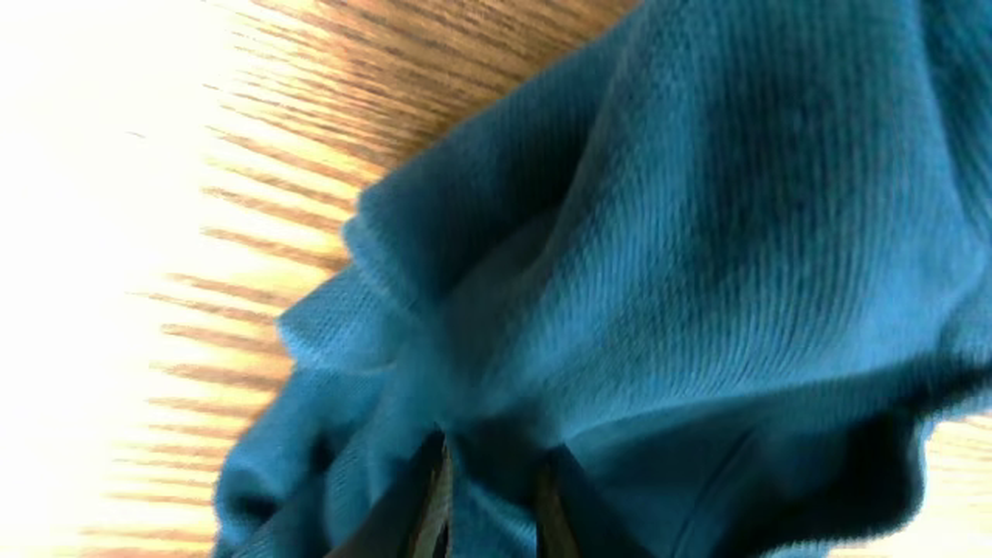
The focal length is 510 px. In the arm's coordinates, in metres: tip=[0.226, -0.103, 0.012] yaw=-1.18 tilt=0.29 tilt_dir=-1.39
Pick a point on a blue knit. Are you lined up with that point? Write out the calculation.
Blue knit: pixel (699, 233)
Going straight down, the gripper lands at: (491, 458)
Error right in the picture: about 0.034 m
Error up in the picture: about 0.045 m
Picture right, in the arm's axes = (cos(yaw), sin(yaw)) = (cos(-1.18), sin(-1.18)) = (0.381, -0.925)
Picture up, in the arm's axes = (-sin(yaw), cos(yaw)) = (0.925, 0.381)
Move = error right * picture right + error up * picture up = 0.034 * (0.381, -0.925) + 0.045 * (0.925, 0.381) = (0.055, -0.014) m
Target = tip + move = (0.226, -0.103) + (0.055, -0.014) = (0.281, -0.117) m
Distance to move = sqrt(0.055^2 + (-0.014)^2) = 0.057 m
Lined up (within 0.02 m)? 0.057 >= 0.02, so no
